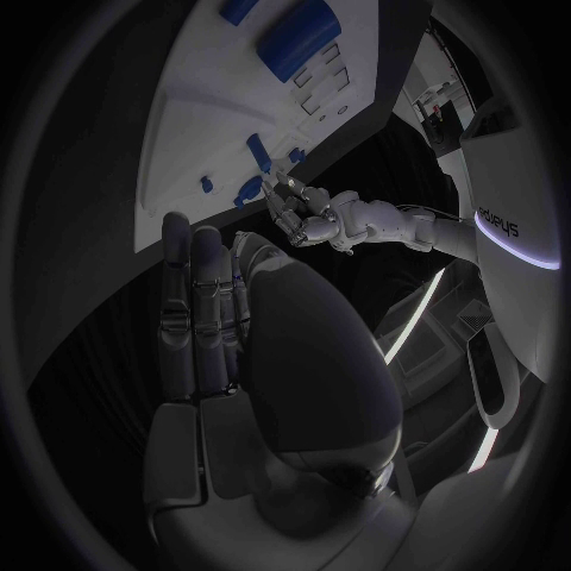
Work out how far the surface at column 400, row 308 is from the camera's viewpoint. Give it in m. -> 2.504 meters.
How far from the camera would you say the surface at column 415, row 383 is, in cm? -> Depth: 170.8 centimeters.
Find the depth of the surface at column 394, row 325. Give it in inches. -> Maybe 97.6 inches.
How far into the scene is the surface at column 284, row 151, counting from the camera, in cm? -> Close to 27.2 centimeters.
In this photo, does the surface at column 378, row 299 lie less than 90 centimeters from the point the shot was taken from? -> No
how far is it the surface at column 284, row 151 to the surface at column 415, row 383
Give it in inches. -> I get 111.4 inches.
